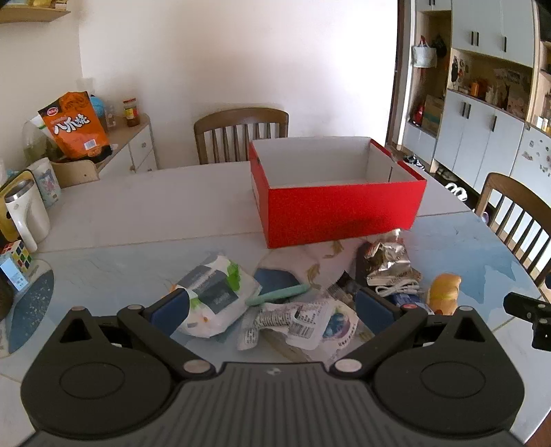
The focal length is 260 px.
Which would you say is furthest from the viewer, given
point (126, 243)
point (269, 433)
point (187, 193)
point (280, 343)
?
point (187, 193)

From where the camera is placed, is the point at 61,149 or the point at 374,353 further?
the point at 61,149

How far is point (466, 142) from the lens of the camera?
1791mm

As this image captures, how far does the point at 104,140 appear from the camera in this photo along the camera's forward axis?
638mm

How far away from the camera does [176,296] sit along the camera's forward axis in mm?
116

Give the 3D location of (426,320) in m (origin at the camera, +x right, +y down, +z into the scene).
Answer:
(0.057, 0.034, 0.080)

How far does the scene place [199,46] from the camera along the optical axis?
92.9 cm

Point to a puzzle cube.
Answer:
(17, 256)

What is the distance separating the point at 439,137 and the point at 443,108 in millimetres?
314

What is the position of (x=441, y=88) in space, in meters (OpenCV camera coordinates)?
(1.769, -1.473, 1.977)

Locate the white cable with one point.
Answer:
(396, 287)

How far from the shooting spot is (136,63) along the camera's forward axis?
90.1 centimetres

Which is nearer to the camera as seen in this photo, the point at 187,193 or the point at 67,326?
the point at 67,326

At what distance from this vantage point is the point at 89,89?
0.902 metres

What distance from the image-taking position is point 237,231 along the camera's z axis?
0.458 m

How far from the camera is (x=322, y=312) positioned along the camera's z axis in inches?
10.75

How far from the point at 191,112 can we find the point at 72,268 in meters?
0.998

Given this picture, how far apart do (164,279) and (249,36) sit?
1124mm

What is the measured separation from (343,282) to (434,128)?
270.0 centimetres

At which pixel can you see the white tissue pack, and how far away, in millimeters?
(215, 296), 301 millimeters
